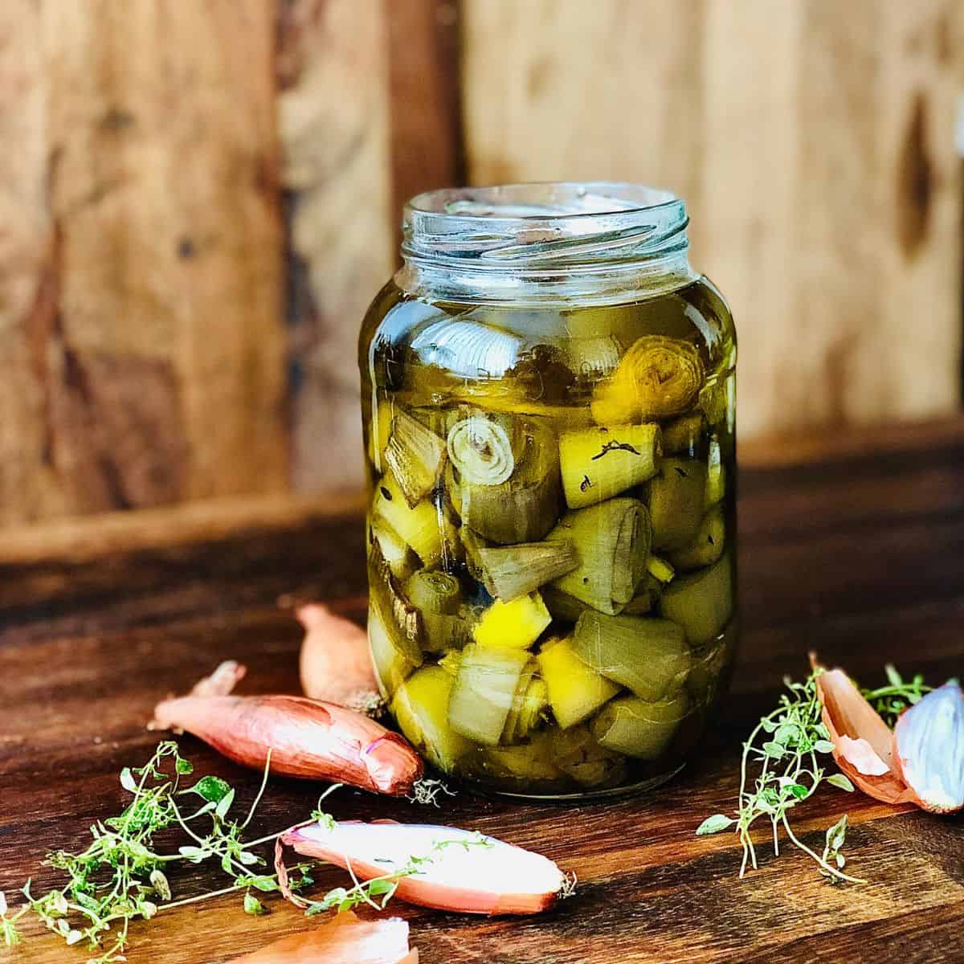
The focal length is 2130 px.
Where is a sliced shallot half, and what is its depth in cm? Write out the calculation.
Position in the image: (437, 864)
Endpoints: (283, 835), (564, 891)
Size in pixels = sqrt((564 - 283)^2 + (891 - 835)^2) = 287 px
True size: about 7.7 cm
Distance from the camera = focal length * true size / size in pixels = 2130 * 7.7 / 287 = 57.1 cm
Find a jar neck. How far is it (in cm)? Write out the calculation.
Position in the image: (545, 243)
Endpoints: (404, 246), (688, 240)
Size in pixels = sqrt((688 - 404)^2 + (246 - 240)^2) = 284 px
True size: about 8.1 cm
Distance from the camera = focal length * true size / size in pixels = 2130 * 8.1 / 284 = 60.8 cm
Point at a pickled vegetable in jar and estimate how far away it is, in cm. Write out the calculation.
Position in the image: (553, 487)
Endpoints: (543, 188), (557, 795)
Size in pixels = sqrt((557 - 543)^2 + (795 - 188)^2) = 607 px
True size: about 17.1 cm
Distance from the camera = focal length * true size / size in pixels = 2130 * 17.1 / 607 = 60.0 cm
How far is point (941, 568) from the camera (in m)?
0.82
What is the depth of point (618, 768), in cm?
61.5
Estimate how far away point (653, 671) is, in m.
0.60
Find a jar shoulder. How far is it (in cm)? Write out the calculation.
Position in the image: (541, 328)
Endpoints: (361, 334), (732, 323)
Size in pixels = sqrt((732 - 361)^2 + (334 - 323)^2) = 371 px
True size: about 10.4 cm
Distance from the camera = focal length * true size / size in pixels = 2130 * 10.4 / 371 = 59.7 cm
